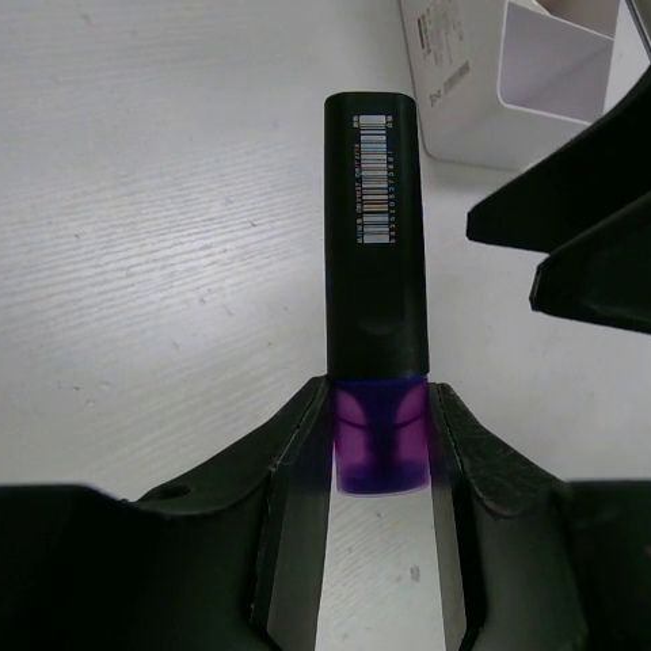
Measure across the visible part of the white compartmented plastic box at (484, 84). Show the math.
Real size ≈ 12.2 cm
Endpoints: (415, 84), (606, 84)
Size in the image = 606 - 415 = 191 px
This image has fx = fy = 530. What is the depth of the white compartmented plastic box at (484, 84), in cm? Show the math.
Depth = focal length * real size / size in the image = 530 * 12.2 / 191 = 33.9 cm
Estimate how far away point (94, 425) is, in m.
0.22
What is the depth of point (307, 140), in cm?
30.5
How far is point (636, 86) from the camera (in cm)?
18.7
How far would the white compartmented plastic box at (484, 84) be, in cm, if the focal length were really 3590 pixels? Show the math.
Depth = focal length * real size / size in the image = 3590 * 12.2 / 191 = 229.3 cm
